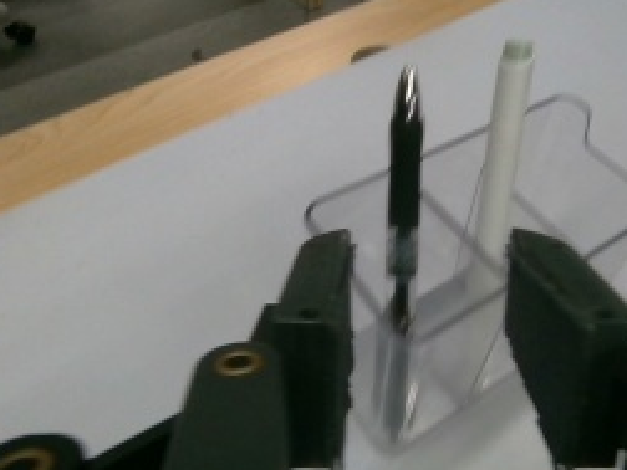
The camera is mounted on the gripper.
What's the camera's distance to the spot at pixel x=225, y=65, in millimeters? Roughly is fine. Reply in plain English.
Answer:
Its depth is about 446 millimeters.
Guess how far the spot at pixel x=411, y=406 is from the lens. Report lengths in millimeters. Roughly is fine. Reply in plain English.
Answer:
It's roughly 194 millimeters from the lens.
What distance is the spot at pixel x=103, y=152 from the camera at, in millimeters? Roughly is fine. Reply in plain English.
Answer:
That's 384 millimeters.
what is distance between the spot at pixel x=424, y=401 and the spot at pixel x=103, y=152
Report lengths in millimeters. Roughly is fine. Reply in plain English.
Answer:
It comes to 286 millimeters.
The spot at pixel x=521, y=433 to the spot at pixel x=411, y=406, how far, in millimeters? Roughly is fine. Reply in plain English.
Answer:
Roughly 69 millimeters.
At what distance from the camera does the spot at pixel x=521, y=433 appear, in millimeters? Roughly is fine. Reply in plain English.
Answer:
Estimated at 227 millimeters.
